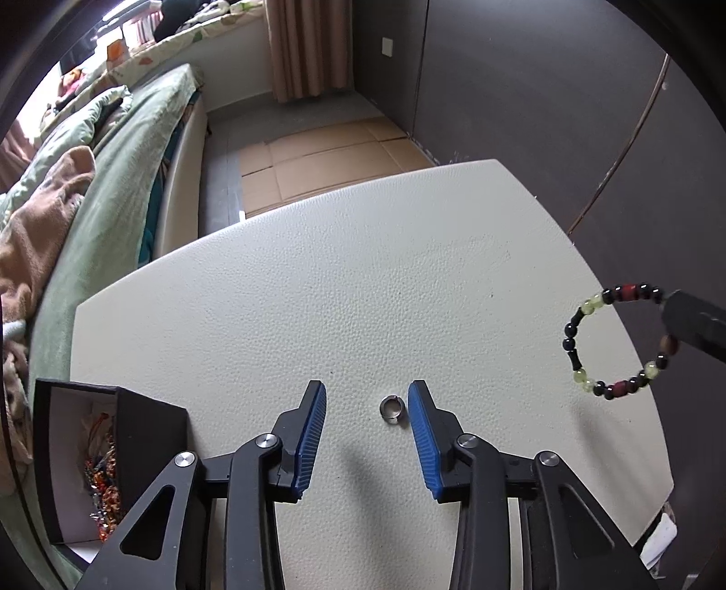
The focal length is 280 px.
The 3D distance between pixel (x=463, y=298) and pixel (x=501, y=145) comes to 651 mm.
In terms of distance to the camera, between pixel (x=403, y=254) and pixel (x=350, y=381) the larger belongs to pixel (x=403, y=254).
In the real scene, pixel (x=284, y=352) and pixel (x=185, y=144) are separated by 881 mm, point to point.
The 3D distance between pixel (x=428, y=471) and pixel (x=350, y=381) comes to 74 mm.
